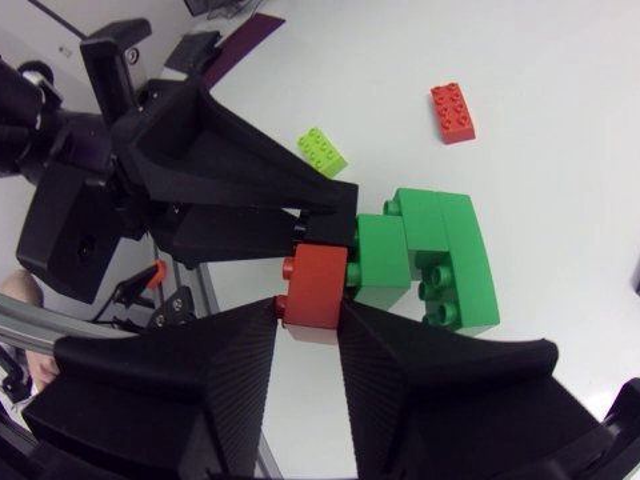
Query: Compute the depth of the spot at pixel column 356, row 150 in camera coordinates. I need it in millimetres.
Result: About 317 millimetres
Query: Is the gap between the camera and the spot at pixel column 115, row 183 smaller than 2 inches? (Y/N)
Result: N
